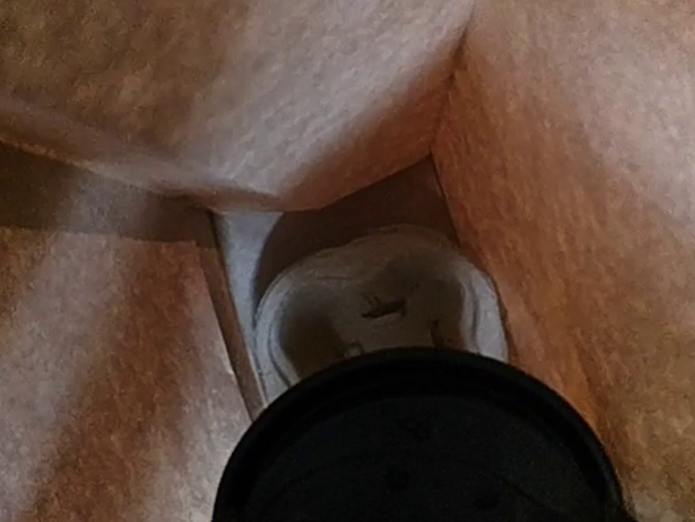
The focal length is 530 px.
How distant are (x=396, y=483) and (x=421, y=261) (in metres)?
0.135

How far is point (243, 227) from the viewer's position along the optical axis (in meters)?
0.245

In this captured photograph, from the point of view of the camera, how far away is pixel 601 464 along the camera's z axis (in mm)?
87

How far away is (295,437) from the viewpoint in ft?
0.324

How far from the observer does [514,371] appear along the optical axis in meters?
0.098

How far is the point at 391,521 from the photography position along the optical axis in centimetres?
8.7

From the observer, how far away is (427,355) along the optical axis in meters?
0.102

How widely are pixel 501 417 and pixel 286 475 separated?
0.137ft

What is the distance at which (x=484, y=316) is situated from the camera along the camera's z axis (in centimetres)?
21.3

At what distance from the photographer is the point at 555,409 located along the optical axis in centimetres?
9.4

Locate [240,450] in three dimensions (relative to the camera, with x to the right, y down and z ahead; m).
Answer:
(-0.022, 0.037, 0.099)

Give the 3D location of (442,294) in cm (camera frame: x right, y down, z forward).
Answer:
(3.9, 1.4, 21.6)

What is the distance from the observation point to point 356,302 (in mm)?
216

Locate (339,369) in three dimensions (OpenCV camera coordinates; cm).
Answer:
(-0.2, 2.1, 10.2)
